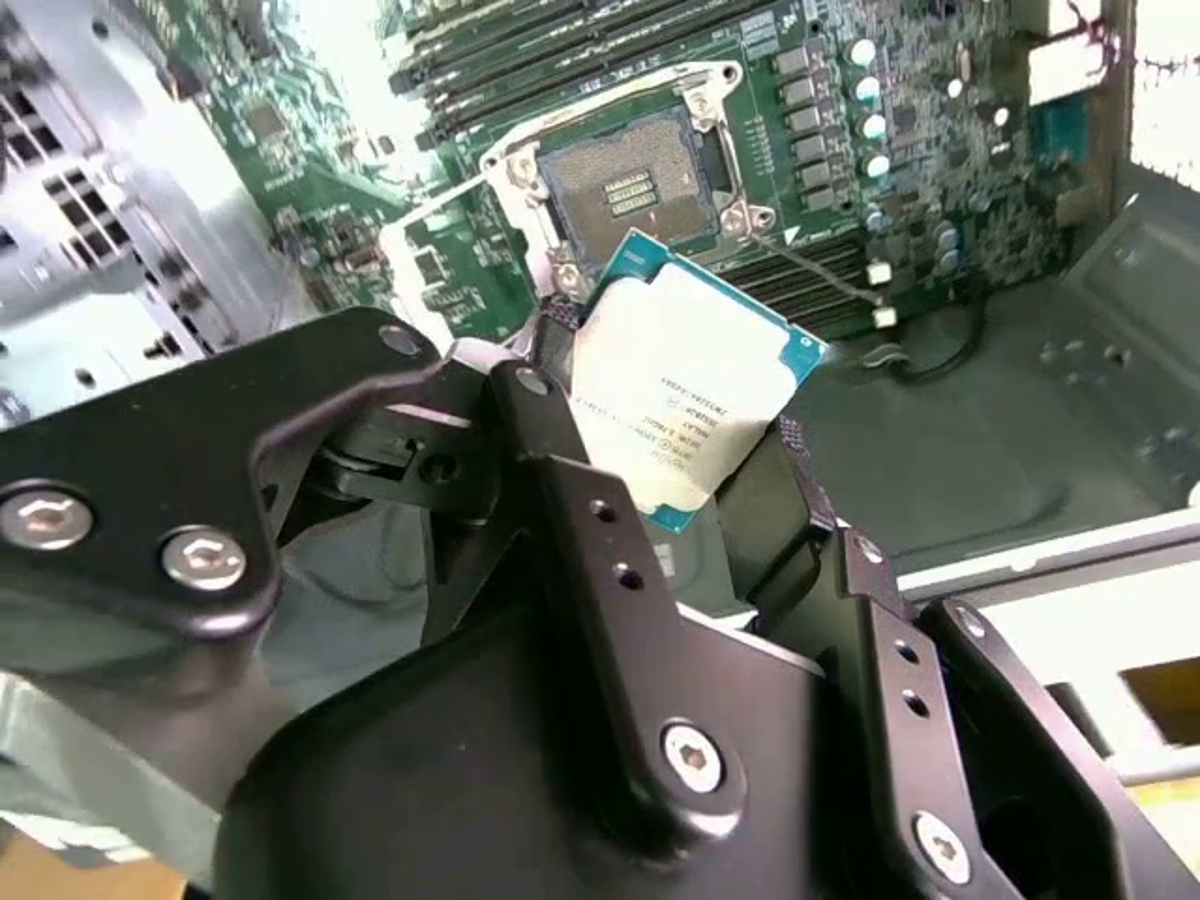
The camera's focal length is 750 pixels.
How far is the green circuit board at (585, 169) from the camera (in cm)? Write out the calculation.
True size ≈ 32.1 cm
Endpoints: (239, 169), (1075, 169)
Apparent size = 1075 - 239 = 836 px
Depth = focal length · true size / apparent size = 750 · 32.1 / 836 = 28.8 cm
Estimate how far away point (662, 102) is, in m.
0.271
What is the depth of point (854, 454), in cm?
27.1
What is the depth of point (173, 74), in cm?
25.4
